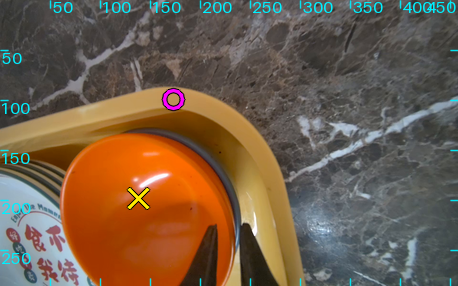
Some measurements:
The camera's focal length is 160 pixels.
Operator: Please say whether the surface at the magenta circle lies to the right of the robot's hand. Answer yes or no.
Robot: No
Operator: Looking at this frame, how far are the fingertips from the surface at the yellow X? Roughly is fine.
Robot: 7 centimetres
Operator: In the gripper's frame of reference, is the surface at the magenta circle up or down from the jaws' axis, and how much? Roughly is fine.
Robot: Up by 7 centimetres
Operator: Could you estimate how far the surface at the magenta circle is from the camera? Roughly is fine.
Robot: 7 centimetres
